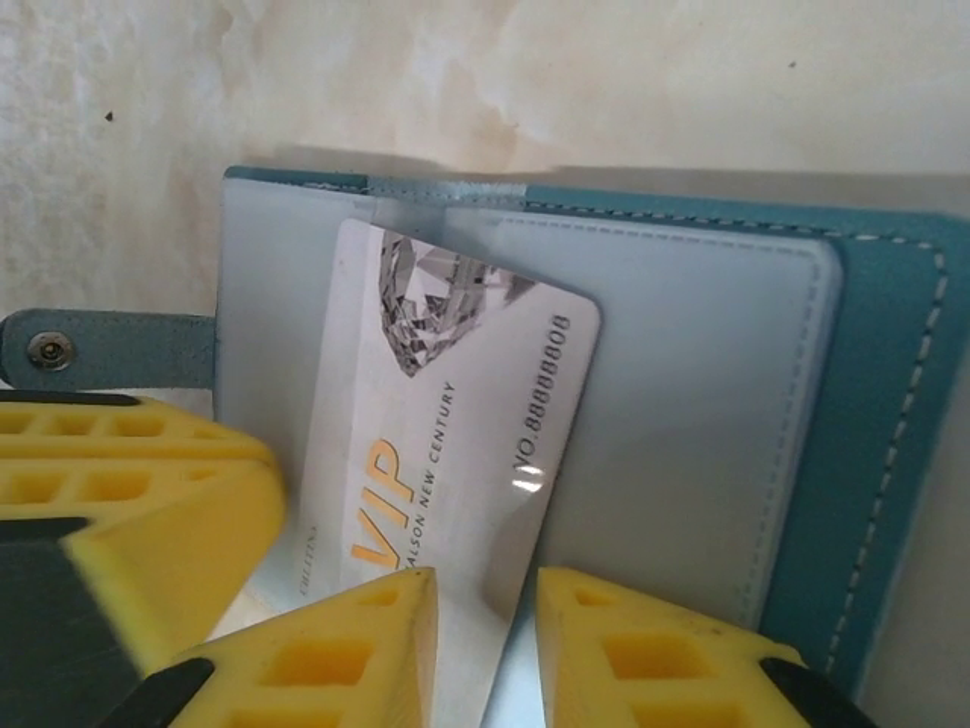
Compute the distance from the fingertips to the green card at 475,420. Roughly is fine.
No green card in view, so I can't say.
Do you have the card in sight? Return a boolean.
true
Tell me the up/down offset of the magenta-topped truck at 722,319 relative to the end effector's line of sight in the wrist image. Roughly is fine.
I'd need a view that shows the magenta-topped truck, and this one doesn't.
